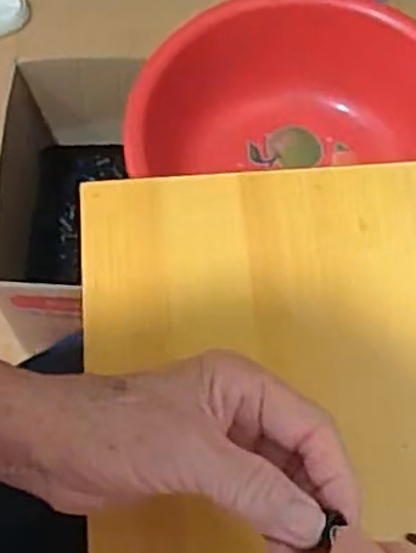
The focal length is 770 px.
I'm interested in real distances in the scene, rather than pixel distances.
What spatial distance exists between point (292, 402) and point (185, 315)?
0.127 metres

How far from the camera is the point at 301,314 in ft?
1.377

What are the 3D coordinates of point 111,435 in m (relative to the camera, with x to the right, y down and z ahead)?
(-0.036, 0.059, 0.283)

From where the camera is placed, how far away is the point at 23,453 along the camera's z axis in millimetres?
303

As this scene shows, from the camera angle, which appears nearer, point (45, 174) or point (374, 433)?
point (374, 433)

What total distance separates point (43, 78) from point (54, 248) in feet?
0.650

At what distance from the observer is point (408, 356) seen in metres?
0.414

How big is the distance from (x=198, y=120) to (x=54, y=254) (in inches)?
9.28

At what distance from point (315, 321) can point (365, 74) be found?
47.8cm

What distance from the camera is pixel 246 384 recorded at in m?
0.307

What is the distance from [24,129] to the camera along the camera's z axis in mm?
882

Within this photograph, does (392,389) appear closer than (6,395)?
No

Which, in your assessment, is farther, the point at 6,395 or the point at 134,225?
the point at 134,225

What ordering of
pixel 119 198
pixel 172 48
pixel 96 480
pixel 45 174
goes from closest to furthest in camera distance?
pixel 96 480 < pixel 119 198 < pixel 172 48 < pixel 45 174

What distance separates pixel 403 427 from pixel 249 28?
529 millimetres

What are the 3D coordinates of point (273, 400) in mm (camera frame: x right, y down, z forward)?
(26, 49, 305)

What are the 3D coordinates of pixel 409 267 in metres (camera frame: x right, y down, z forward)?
(0.112, -0.005, 0.428)

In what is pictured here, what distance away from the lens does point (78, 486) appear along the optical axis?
300 mm

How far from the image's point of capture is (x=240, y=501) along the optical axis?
0.281m

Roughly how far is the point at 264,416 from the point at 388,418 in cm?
12.5

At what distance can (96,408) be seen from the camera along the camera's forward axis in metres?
0.289

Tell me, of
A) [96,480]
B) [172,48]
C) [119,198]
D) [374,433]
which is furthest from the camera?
[172,48]

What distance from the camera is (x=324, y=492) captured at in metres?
0.292
